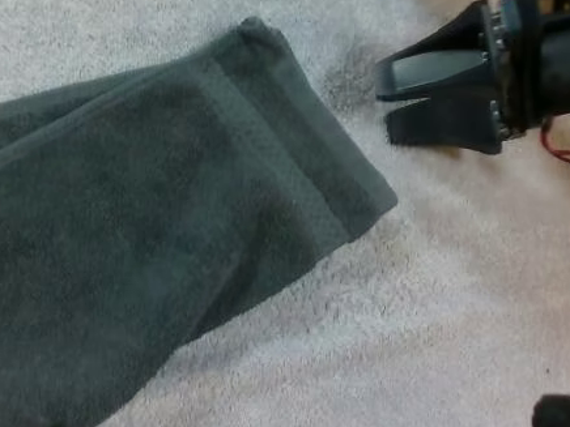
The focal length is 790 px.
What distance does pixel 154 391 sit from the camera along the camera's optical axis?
1.049ft

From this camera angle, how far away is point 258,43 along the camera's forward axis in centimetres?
40.4

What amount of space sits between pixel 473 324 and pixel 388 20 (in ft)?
0.619

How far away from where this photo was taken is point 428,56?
0.413 meters

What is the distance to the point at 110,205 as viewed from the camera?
1.067 ft

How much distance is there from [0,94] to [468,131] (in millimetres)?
247

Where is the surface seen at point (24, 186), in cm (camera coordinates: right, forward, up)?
(-10.0, 30.5, 1.1)

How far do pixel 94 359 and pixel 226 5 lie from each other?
0.639ft

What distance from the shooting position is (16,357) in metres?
0.284

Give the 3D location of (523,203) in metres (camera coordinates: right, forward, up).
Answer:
(0.151, 0.512, 0.007)

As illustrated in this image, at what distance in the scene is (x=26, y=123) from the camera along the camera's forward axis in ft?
1.032

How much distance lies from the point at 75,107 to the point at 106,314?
8.9 centimetres

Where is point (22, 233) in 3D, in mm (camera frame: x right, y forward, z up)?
(-99, 299, -7)

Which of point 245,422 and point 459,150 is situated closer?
point 245,422

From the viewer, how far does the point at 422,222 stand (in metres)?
0.446

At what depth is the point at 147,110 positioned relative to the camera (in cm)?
35.1

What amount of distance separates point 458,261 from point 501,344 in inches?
2.04

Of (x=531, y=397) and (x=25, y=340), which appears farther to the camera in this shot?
(x=531, y=397)

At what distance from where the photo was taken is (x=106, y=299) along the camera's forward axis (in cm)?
31.1

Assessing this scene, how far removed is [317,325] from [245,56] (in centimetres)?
13.8
